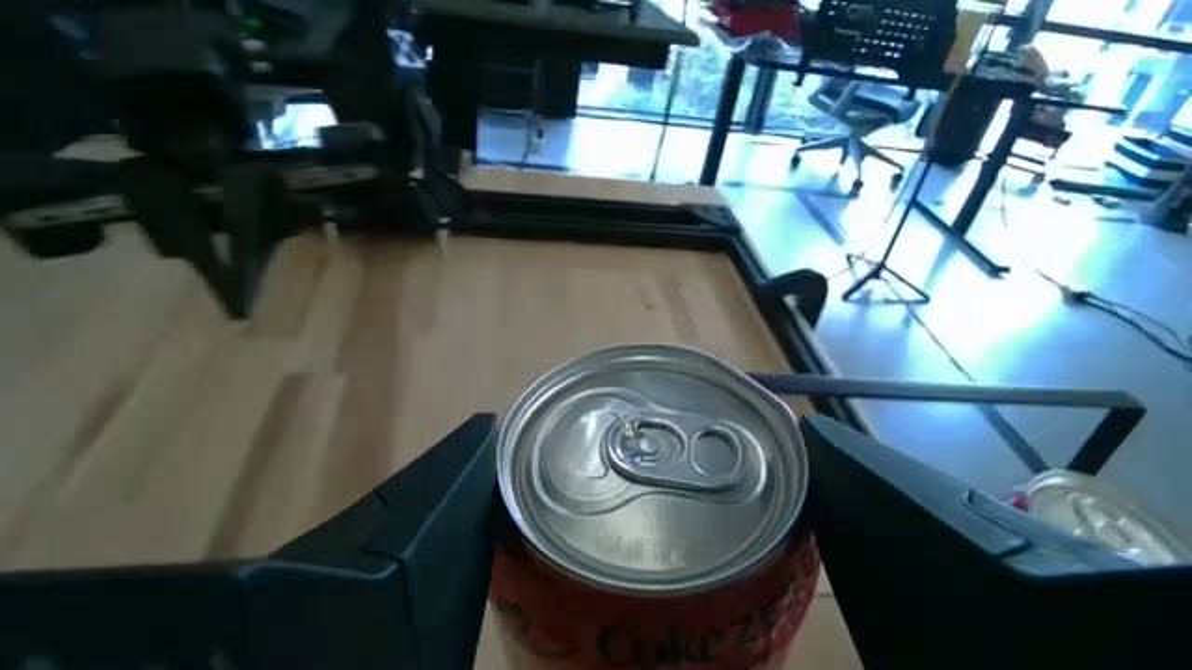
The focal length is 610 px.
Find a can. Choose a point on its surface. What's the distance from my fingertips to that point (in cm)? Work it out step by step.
Where the fingertips would meet: at (666, 439), depth ≈ 10.9 cm
Can: at (656, 564), depth ≈ 8.4 cm
Forward = object depth − fingertip depth = 8.4 − 10.9 = -2.5 cm
Right of the fingertips ≈ -0.4 cm
Down from the fingertips ≈ 1.3 cm
Straight-line distance = √(forward² + right² + down²) = √((-2.5)² + (-0.4)² + 1.3²) = 2.8 cm
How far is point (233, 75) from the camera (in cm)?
30.1
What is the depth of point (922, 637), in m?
0.068
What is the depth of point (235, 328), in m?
0.466
